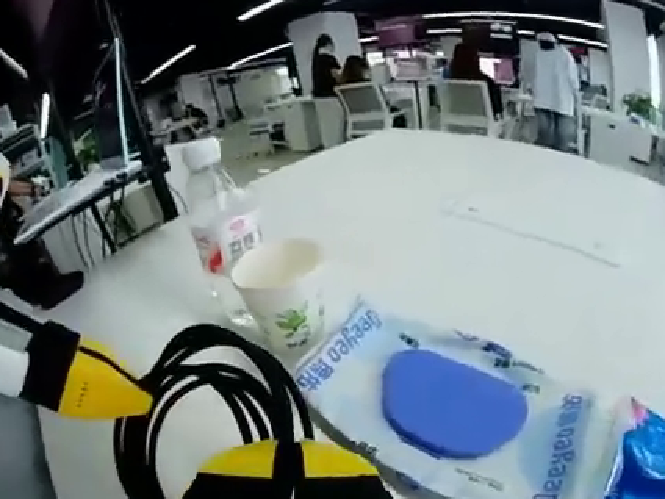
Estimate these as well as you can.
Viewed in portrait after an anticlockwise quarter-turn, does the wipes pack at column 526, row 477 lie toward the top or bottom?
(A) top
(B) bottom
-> (A)
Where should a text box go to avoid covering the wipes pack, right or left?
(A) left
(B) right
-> (A)
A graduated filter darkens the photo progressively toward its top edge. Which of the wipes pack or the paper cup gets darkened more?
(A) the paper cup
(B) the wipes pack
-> (A)
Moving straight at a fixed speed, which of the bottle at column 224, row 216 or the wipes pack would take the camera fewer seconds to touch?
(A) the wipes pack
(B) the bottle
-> (A)
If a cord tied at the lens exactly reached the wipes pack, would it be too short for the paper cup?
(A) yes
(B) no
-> (A)
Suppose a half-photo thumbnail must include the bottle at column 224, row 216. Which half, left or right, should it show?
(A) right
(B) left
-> (B)
